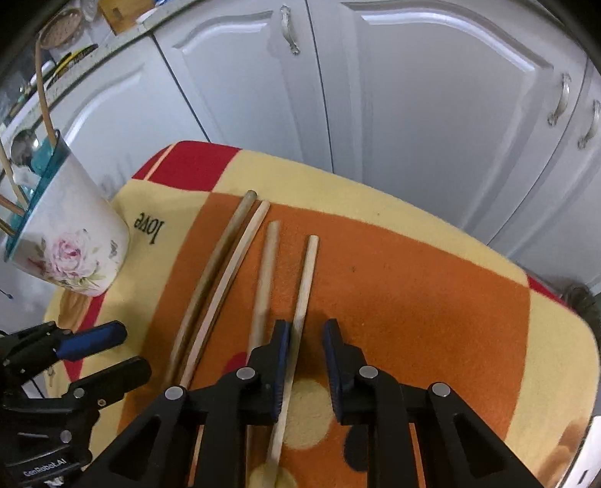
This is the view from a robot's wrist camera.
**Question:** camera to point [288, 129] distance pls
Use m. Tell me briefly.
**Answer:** The distance from the camera to point [288, 129] is 0.537m.

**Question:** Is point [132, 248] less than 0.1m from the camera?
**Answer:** nope

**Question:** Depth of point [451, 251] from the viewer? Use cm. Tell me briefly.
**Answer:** Seen from the camera, point [451, 251] lies at a depth of 12.9cm.

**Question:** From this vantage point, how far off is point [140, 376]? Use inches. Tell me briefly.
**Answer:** The range from the camera to point [140, 376] is 3.8in.

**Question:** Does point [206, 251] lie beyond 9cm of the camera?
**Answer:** yep

